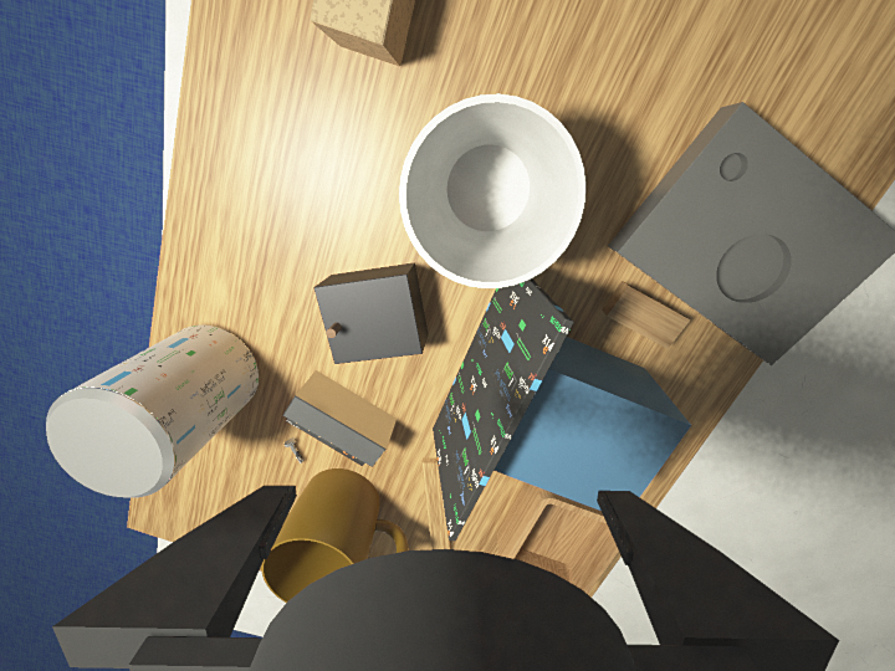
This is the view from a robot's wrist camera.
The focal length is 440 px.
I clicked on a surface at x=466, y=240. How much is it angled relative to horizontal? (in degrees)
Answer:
82
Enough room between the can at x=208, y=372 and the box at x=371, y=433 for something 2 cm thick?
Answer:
Yes.
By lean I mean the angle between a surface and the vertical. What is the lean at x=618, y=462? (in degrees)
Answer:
90
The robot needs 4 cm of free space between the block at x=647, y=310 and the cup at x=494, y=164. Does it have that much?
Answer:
Yes.
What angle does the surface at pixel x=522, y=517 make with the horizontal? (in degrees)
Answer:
89
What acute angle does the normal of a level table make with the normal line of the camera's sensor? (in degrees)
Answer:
21
